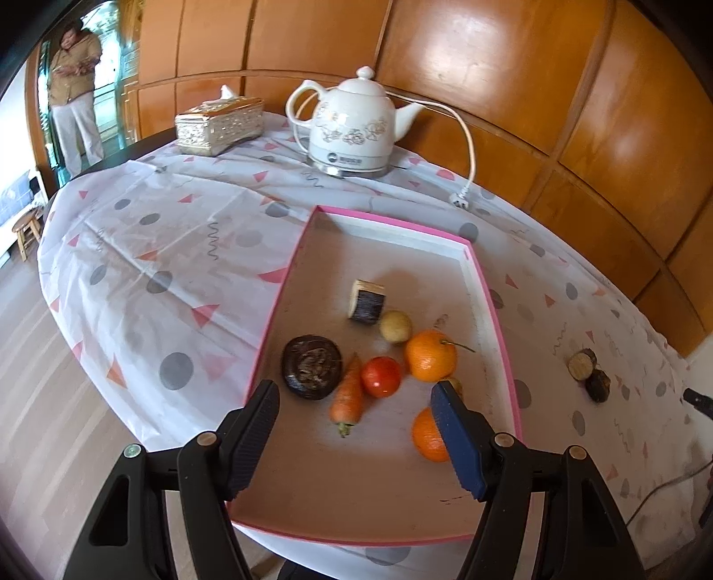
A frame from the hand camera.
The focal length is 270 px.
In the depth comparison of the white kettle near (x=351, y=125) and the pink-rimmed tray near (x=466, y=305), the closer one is the pink-rimmed tray.
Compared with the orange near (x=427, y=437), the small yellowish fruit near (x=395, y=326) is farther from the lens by 6 cm.
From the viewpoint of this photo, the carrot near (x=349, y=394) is 17 cm away.
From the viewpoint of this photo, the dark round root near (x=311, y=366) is 17 cm away.
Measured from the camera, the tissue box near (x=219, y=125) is 38 cm away.
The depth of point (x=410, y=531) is 13 cm.
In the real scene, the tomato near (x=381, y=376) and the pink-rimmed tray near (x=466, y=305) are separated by 15 cm, point to point.
